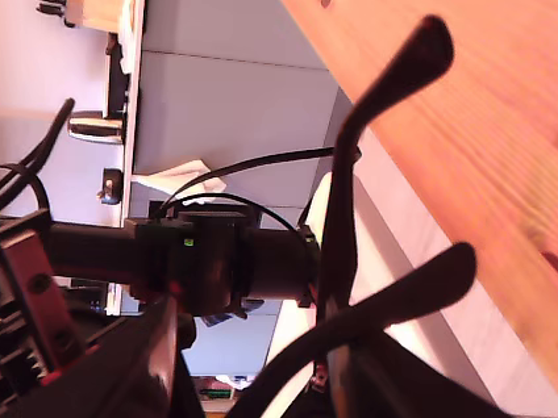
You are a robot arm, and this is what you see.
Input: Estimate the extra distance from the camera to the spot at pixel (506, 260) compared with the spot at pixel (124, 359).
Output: around 22 cm
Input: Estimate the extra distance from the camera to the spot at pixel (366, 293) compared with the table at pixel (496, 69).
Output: around 11 cm
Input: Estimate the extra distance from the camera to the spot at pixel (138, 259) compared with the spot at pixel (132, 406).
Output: around 38 cm
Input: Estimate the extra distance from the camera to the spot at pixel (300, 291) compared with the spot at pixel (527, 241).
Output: around 21 cm
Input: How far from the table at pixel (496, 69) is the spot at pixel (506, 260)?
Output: around 11 cm
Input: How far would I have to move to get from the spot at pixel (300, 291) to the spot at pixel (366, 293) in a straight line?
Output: around 8 cm
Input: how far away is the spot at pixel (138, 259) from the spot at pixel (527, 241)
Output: around 29 cm
